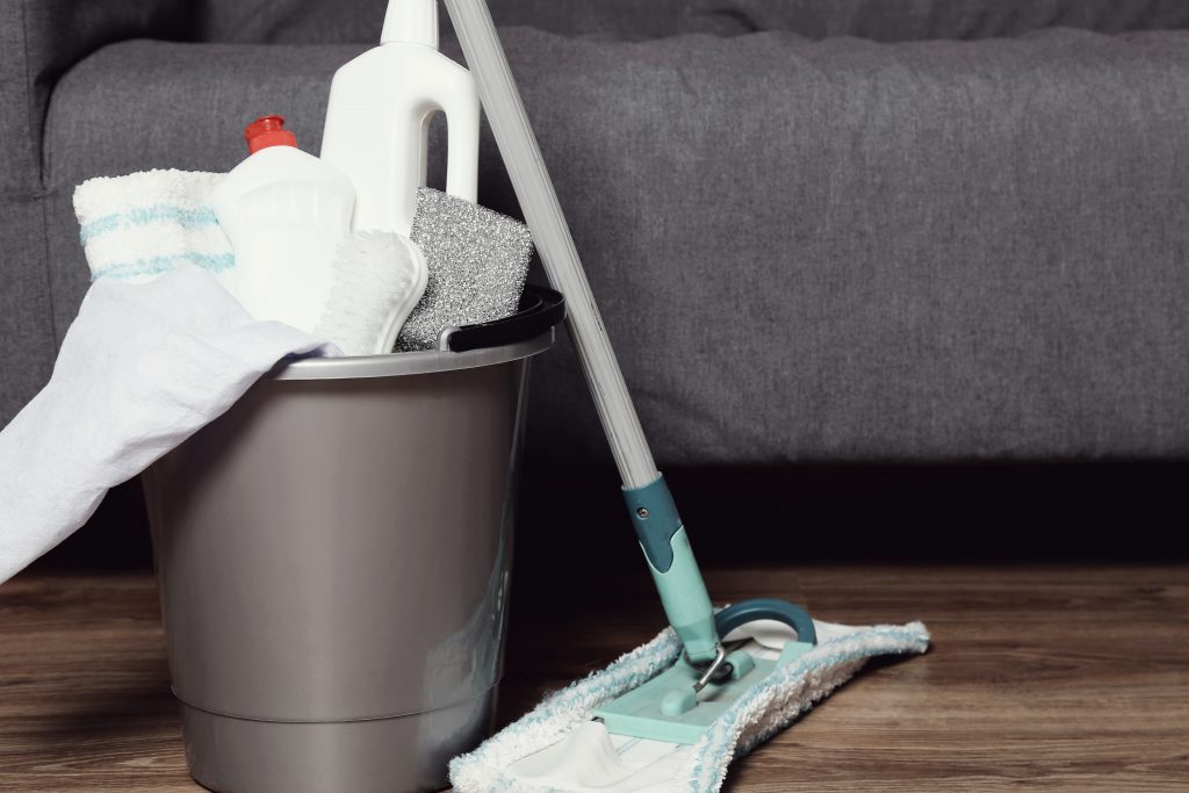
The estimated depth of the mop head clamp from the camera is 1.57 metres.
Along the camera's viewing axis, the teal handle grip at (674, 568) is 1.55 metres out.
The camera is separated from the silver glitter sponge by 1.44 metres.
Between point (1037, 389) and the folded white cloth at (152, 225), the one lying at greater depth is point (1037, 389).
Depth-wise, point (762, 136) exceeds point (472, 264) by 0.27 metres.
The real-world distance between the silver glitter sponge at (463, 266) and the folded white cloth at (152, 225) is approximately 0.22 metres.
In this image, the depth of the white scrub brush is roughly 1.36 metres.
